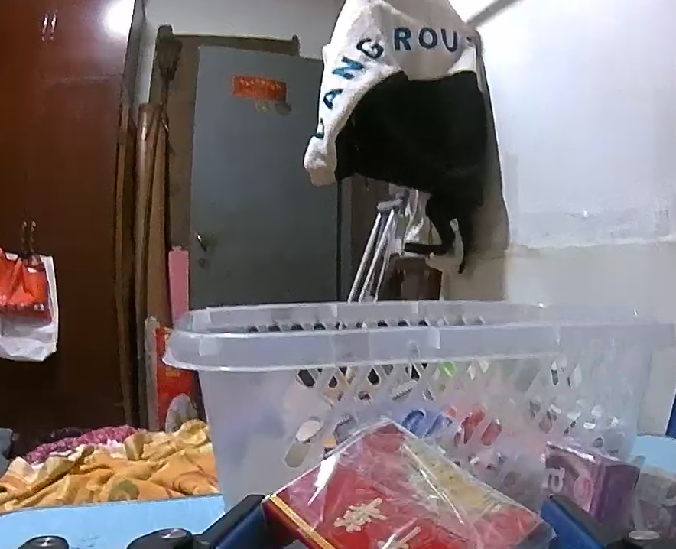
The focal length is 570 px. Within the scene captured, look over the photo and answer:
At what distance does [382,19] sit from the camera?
1447 mm

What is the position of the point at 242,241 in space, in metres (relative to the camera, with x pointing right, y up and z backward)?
(-0.471, 0.170, -2.789)

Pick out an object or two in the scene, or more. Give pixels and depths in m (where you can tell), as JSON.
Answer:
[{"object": "blue table", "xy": [101, 518], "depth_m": 0.326}, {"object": "clear plastic basket", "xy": [407, 335]}]

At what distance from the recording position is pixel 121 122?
2.34 m

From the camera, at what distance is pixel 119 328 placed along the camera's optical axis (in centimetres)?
233.9

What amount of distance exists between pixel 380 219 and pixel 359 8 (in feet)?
2.85

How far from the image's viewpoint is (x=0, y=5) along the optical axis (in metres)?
2.10

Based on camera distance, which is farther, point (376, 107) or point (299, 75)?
point (299, 75)

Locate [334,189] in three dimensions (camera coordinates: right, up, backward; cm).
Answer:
(-2.3, 44.3, -294.7)

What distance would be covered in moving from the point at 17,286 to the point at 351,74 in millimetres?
1627

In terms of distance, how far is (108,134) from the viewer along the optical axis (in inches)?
90.27

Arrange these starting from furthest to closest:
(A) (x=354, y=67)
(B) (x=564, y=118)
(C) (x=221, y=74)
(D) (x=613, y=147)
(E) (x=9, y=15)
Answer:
(C) (x=221, y=74) → (E) (x=9, y=15) → (A) (x=354, y=67) → (B) (x=564, y=118) → (D) (x=613, y=147)

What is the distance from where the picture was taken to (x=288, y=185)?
2853 mm

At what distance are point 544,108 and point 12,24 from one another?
7.525 feet

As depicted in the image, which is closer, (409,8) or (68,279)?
(409,8)

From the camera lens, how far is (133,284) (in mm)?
2575

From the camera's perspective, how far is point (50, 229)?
2230 mm

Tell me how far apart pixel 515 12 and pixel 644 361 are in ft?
4.53
